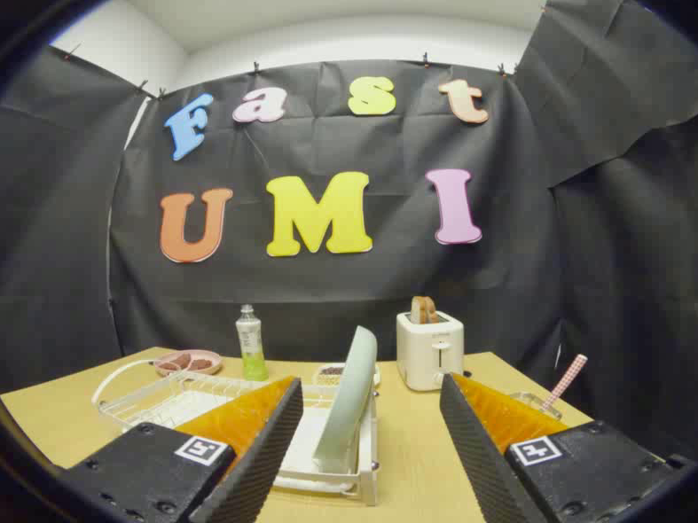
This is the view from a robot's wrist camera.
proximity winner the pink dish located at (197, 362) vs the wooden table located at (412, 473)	The wooden table
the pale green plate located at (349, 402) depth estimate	229 mm
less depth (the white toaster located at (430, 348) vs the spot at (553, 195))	The white toaster located at (430, 348)
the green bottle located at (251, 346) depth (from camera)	639 mm
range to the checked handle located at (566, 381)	229 mm
